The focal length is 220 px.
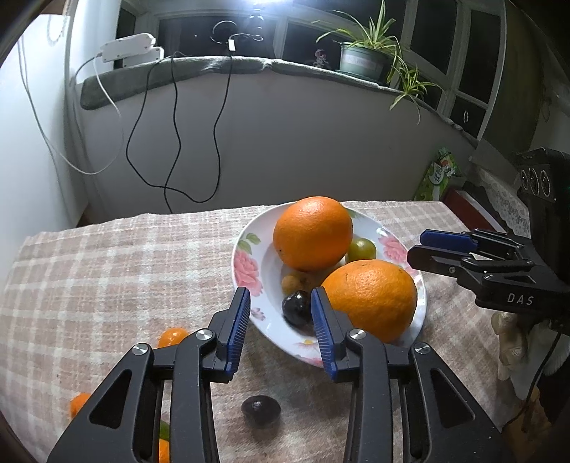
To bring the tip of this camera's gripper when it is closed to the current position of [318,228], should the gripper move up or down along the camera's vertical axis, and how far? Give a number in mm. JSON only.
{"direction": "up", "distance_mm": 41}

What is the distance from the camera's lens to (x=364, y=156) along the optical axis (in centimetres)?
61.1

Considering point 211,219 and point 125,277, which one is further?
point 211,219

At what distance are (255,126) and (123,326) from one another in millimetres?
465

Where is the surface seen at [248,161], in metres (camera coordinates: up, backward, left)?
(0.187, -0.518, 0.082)

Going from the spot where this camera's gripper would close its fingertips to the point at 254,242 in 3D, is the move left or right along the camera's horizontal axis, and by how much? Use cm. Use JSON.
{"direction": "left", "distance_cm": 2.3}

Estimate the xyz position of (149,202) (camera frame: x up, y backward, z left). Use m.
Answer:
(0.086, -0.479, 0.334)

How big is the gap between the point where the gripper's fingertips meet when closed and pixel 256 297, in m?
0.031

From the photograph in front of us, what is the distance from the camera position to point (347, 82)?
0.433 meters

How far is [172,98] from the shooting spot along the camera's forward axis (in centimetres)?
34.1

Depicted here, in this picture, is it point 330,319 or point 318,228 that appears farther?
point 318,228

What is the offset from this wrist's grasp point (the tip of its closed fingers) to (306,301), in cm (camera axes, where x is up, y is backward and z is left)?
(-1.1, -2.0, -1.8)

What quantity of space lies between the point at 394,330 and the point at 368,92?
0.590m

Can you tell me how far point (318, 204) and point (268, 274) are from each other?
0.234 feet

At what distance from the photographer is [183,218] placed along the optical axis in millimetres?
242

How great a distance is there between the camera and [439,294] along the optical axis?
206 millimetres

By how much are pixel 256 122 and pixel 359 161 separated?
34.3 centimetres

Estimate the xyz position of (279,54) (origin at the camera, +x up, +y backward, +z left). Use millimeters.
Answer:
(986, -885, 9)

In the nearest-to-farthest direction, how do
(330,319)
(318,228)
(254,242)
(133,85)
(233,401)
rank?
(330,319)
(233,401)
(318,228)
(254,242)
(133,85)

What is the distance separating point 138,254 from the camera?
0.191 meters

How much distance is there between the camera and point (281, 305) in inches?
6.56

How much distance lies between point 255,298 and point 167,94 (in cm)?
43.1

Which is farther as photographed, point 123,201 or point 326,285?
point 123,201

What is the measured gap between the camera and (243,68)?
1.153ft

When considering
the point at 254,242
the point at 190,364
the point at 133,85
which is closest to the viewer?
the point at 190,364

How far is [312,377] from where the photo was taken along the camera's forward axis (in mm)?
138

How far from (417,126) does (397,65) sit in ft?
0.929
